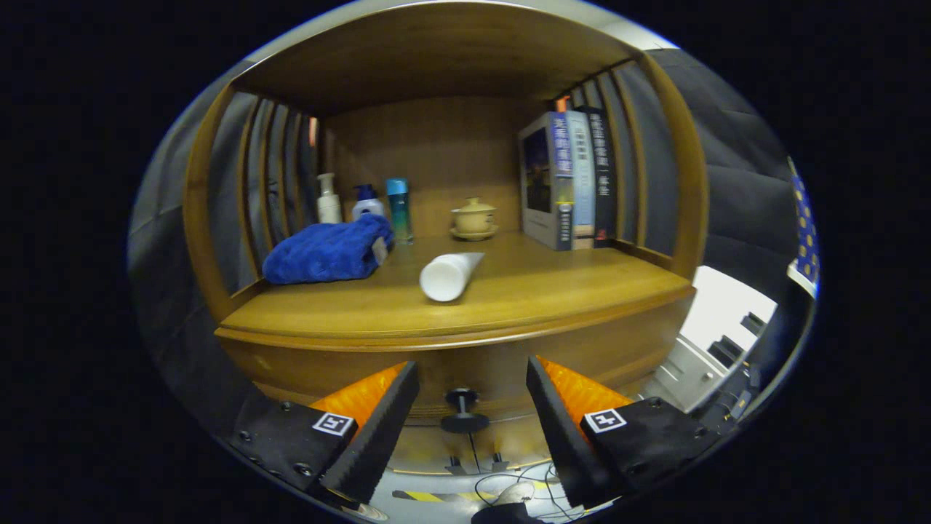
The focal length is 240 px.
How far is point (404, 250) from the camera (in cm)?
39.7
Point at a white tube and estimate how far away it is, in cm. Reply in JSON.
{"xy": [444, 275], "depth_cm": 19.8}
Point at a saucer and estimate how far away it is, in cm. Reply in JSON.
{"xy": [463, 235], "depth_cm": 41.1}
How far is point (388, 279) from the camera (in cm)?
27.0
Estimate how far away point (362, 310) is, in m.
0.20
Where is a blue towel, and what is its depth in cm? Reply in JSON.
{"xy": [324, 255], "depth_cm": 25.3}
